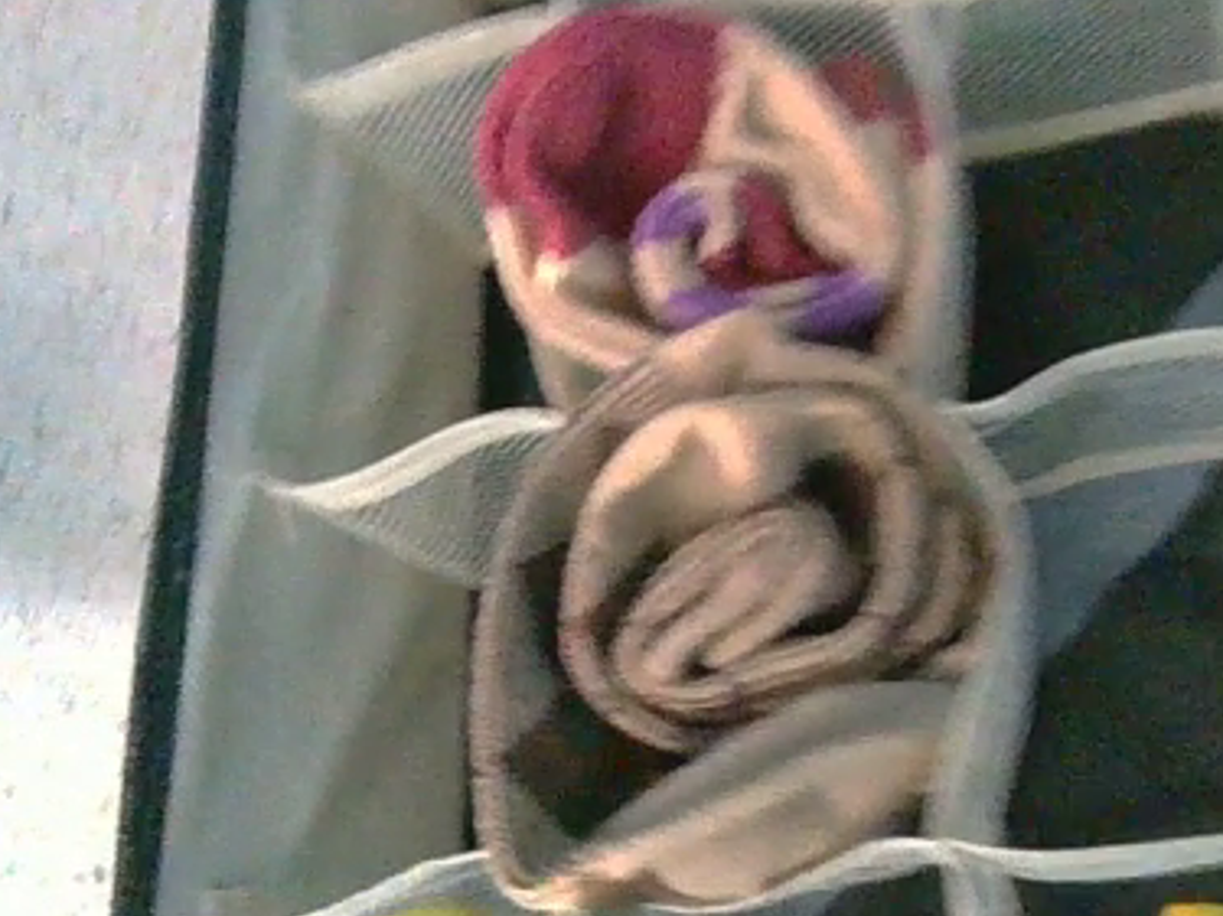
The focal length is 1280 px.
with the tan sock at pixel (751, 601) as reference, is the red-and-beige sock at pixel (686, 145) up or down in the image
up
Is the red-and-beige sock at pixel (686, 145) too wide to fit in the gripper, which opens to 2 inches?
yes
